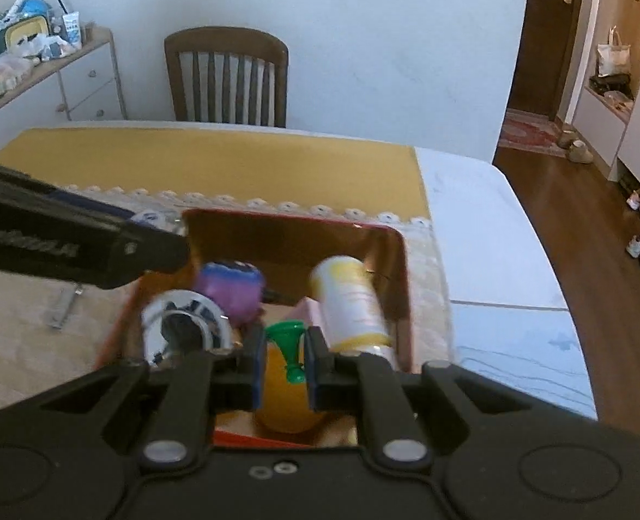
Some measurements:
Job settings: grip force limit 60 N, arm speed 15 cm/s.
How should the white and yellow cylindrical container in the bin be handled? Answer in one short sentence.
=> Grip it gently around its sides and lift it clear of the bin's edge.
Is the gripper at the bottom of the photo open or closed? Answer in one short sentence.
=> Its jaws are partly closed, around a small green object.
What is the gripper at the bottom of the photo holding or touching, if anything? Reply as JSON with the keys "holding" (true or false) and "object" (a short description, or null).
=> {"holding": true, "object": "small green plastic object"}
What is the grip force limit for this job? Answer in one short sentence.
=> The grip force limit is 60 N.
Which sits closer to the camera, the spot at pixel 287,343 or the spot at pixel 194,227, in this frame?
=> The spot at pixel 287,343.
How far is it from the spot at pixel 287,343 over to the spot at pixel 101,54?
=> 126.1cm.
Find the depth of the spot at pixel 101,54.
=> 99.2cm.
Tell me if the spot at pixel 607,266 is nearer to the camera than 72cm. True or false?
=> False.
